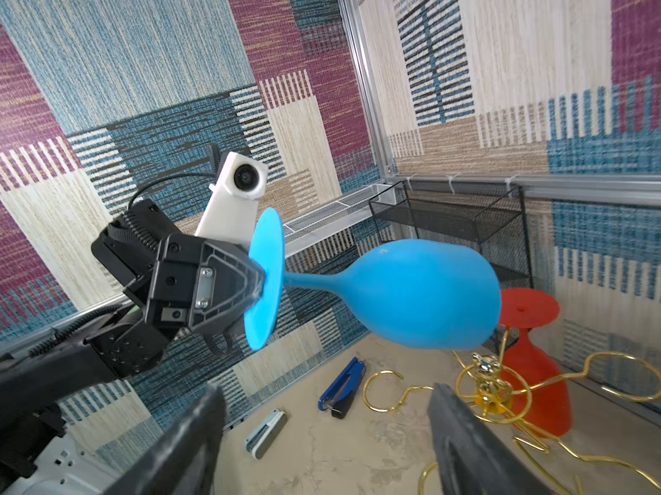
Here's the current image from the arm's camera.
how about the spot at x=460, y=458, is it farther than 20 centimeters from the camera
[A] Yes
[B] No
B

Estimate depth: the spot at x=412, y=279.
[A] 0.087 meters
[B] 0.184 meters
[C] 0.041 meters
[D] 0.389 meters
B

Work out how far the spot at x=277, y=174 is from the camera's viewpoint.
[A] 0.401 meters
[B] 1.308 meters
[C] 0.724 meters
C

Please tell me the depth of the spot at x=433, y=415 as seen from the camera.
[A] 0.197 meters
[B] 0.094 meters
B

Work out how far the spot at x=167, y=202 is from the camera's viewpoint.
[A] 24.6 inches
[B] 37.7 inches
A

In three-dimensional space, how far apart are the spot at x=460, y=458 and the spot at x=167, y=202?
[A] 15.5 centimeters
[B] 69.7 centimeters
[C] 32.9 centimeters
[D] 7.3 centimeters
B

